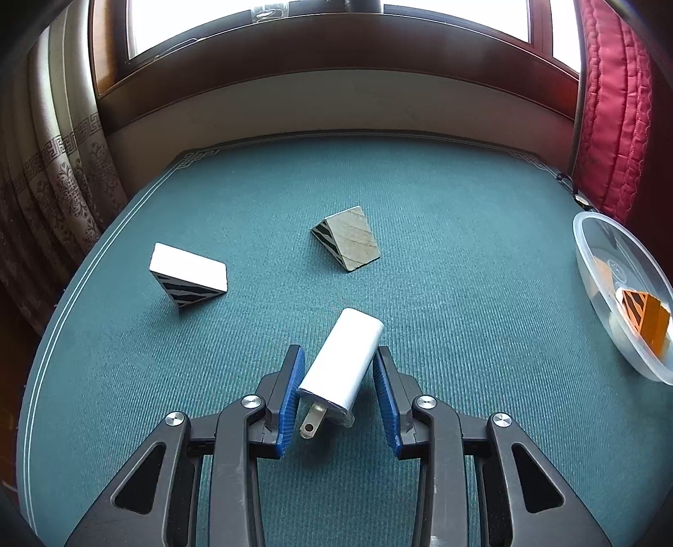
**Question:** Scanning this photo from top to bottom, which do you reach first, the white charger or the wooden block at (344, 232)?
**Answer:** the wooden block

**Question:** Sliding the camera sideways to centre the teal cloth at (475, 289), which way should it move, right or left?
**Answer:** right

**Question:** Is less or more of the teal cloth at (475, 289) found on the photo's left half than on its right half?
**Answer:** less

